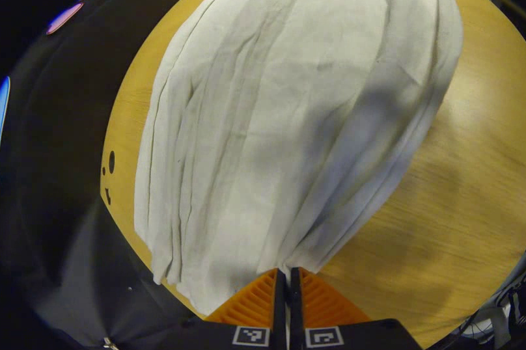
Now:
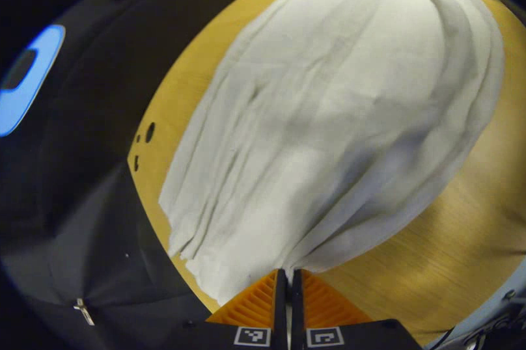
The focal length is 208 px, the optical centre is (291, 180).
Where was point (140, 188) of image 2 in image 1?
[118, 221]
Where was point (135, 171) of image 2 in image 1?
[109, 204]
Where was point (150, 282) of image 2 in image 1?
[159, 312]
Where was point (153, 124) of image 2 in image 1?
[112, 153]
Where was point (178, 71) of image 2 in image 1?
[125, 93]
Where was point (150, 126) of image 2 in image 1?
[111, 155]
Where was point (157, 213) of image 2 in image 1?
[137, 242]
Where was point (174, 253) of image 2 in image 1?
[159, 280]
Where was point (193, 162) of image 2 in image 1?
[152, 182]
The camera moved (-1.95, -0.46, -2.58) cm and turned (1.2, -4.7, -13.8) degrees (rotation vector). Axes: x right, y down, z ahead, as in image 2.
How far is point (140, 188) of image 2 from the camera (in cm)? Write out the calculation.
Same point in image 1: (118, 221)
Lens distortion: too large to triangulate
Depth ≈ 38.9 cm
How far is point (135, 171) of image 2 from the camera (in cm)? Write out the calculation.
Same point in image 1: (109, 204)
Lens distortion: too large to triangulate
Depth ≈ 43.6 cm
